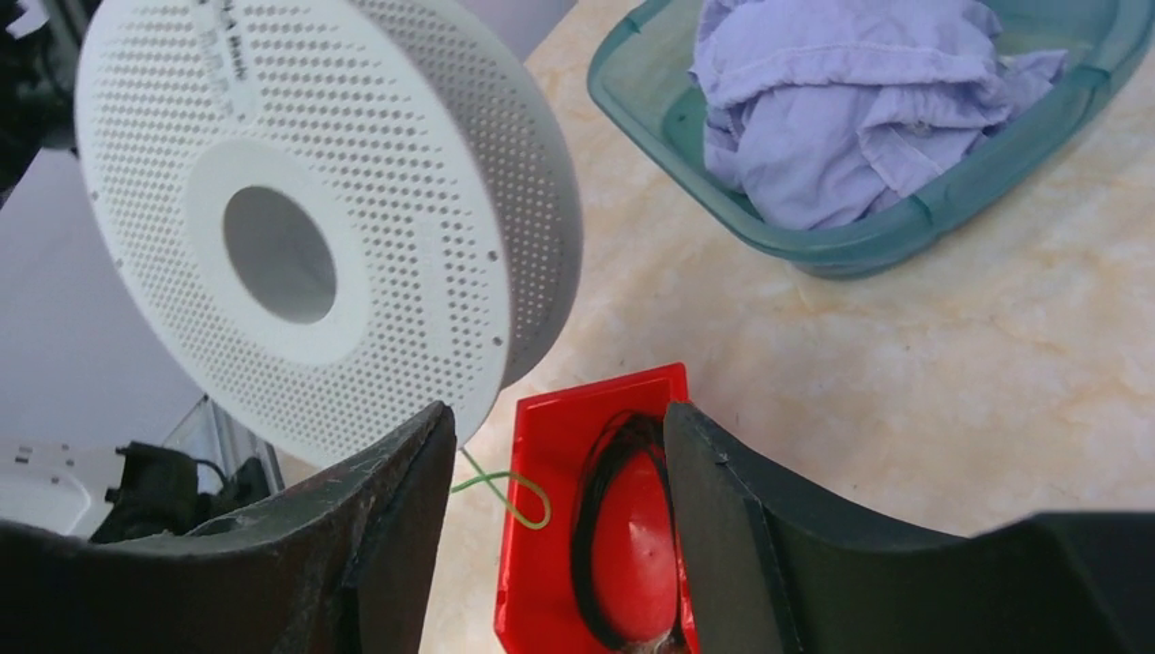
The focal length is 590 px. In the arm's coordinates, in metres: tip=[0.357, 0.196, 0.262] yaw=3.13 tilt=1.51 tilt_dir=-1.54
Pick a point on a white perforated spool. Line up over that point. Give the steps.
White perforated spool: pixel (395, 130)
Where the gripper would land: (792, 596)
Gap right in the image ≈ -0.032 m
Gap up in the image ≈ 0.081 m
Image right, in the arm's axes = (cos(yaw), sin(yaw)) = (cos(3.13), sin(3.13)) = (-1.000, 0.012)
Image up, in the arm's axes = (-sin(yaw), cos(yaw)) = (-0.012, -1.000)
Move = gap right × image right + gap up × image up = -0.032 × (-1.000, 0.012) + 0.081 × (-0.012, -1.000) = (0.031, -0.081) m
Target = tip + move = (0.357, 0.196) + (0.031, -0.081) = (0.388, 0.115) m
Length of the move = √(0.031² + (-0.081)²) = 0.087 m
Already lined up (within 0.02 m)? 0.087 ≥ 0.02, so no
